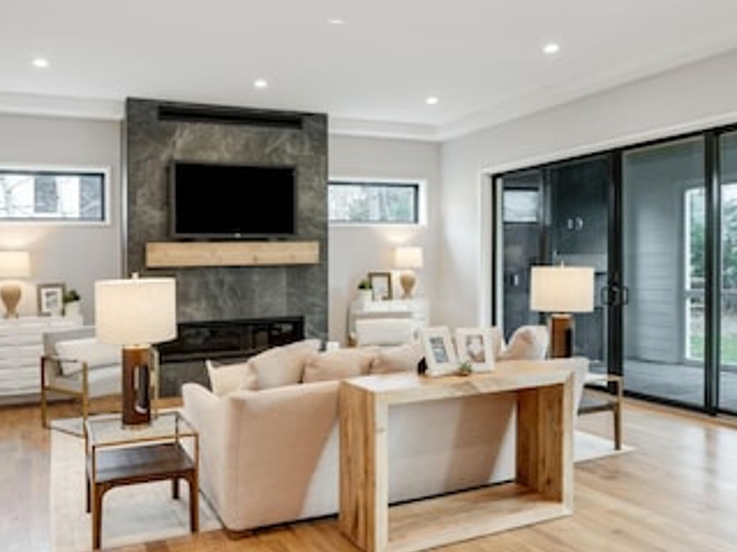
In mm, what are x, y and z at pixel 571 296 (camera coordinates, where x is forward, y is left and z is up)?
(4696, -1399, -152)

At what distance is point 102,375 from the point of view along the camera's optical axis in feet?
16.7

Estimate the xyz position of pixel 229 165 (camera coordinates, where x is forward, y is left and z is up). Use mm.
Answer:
(6681, 1516, 1182)

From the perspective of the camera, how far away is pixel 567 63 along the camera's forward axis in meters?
5.84

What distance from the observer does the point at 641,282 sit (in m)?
6.27

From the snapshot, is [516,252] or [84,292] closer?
[84,292]

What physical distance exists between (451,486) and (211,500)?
52.5 inches

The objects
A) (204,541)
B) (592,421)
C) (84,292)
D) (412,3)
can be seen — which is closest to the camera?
(204,541)

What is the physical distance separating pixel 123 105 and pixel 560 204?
186 inches

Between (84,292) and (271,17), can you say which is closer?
(271,17)

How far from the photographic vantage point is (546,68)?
5954 millimetres

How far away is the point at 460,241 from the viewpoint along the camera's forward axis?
818 centimetres

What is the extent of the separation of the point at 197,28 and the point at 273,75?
1.32 m

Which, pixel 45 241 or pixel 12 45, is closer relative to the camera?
pixel 12 45

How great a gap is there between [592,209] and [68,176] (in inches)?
214

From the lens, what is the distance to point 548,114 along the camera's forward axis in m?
6.91

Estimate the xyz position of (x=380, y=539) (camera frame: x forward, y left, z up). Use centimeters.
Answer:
(285, -3, -118)

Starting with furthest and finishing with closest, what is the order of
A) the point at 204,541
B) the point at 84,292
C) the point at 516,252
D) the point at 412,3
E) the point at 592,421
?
1. the point at 516,252
2. the point at 84,292
3. the point at 592,421
4. the point at 412,3
5. the point at 204,541

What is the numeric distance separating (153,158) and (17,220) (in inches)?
60.8

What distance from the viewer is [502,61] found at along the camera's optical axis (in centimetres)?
571

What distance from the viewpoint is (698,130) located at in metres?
5.62

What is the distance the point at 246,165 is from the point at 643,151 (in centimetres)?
387

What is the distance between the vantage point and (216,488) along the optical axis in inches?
126
